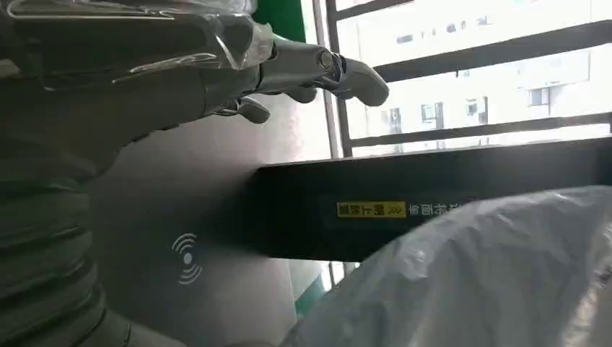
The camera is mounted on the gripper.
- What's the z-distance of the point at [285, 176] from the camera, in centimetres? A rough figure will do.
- 41 cm from the camera.
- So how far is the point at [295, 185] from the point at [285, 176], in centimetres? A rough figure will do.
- ~2 cm
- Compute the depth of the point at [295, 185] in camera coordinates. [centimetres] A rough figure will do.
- The point at [295, 185] sits about 41 cm away.
